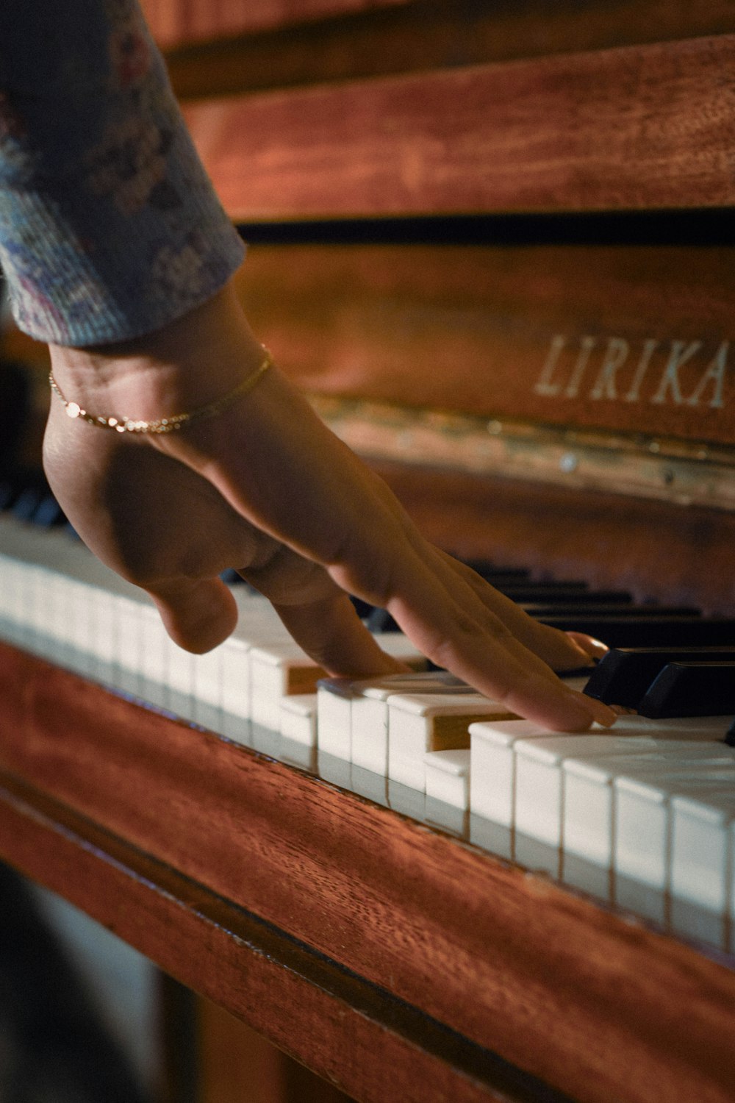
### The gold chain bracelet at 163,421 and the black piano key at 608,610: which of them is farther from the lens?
black piano key

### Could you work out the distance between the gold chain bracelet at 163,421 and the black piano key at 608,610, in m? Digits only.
0.192

